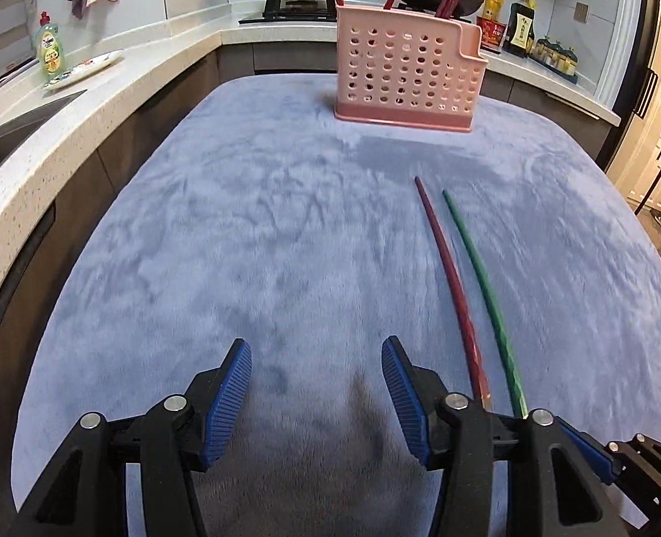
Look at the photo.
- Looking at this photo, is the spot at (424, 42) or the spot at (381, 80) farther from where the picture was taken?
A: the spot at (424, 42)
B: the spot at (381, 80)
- B
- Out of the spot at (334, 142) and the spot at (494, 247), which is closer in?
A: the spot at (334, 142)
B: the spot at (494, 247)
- B
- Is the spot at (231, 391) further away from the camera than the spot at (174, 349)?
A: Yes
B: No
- B
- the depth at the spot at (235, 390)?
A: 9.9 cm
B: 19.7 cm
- A
